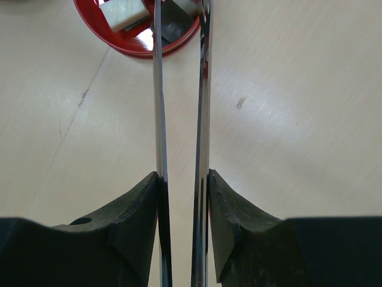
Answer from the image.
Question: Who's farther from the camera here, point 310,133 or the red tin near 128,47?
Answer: point 310,133

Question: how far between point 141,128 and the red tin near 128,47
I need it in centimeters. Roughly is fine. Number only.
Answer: 8

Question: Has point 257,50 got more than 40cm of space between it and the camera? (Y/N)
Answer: N.

